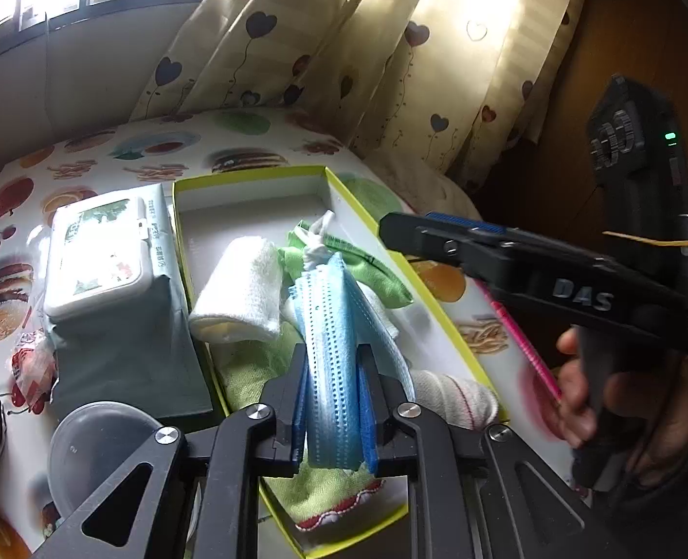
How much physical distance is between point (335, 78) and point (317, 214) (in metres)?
0.407

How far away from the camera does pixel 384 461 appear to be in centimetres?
6.6

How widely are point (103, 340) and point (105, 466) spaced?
0.060 metres

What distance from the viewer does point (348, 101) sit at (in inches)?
20.51

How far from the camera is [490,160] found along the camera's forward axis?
0.766 meters

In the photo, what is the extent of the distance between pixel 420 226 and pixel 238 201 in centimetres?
19.7

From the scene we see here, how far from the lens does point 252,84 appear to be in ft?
1.336

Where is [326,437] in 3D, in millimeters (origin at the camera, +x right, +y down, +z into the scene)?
(-5, 55, 94)

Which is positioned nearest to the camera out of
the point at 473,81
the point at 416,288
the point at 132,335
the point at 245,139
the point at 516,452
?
the point at 516,452

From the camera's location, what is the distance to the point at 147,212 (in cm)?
15.5

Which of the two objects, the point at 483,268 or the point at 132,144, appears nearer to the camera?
the point at 483,268

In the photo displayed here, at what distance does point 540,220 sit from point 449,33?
1.924 ft

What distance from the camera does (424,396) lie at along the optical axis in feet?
0.472

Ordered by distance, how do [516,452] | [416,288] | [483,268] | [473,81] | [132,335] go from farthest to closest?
[473,81] → [416,288] → [132,335] → [483,268] → [516,452]

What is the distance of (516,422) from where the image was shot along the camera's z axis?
0.194m

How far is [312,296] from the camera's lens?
0.384 feet

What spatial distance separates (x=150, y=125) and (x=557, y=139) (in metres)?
0.987

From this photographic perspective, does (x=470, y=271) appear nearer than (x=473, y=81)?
Yes

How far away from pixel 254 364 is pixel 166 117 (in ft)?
1.444

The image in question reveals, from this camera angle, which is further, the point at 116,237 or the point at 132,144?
the point at 132,144

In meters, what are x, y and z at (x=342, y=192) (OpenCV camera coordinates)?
(-0.001, -0.082, 0.275)

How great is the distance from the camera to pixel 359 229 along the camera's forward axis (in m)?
0.263

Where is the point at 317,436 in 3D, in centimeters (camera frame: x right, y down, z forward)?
(-0.9, 5.5, 9.3)
